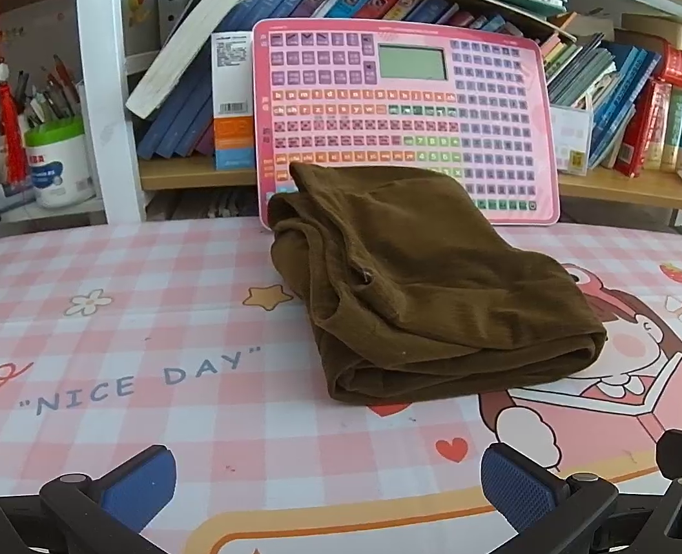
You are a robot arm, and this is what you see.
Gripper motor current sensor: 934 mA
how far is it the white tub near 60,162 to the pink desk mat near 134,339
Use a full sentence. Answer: A straight line from the white tub near 60,162 to the pink desk mat near 134,339 would be 0.323 meters long.
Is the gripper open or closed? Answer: The gripper is open.
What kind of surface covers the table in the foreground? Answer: It is a pink and white checked covering with cartoon designs.
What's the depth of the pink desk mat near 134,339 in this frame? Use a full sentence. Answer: The photo places the pink desk mat near 134,339 at a depth of 0.298 meters.
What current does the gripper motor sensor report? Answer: 934 mA
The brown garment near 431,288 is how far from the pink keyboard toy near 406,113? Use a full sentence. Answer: The direct distance between the pink keyboard toy near 406,113 and the brown garment near 431,288 works out to 0.245 meters.
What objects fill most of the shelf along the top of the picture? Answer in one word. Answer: Books
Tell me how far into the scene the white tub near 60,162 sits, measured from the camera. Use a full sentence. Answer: The white tub near 60,162 has a depth from the camera of 0.487 meters.
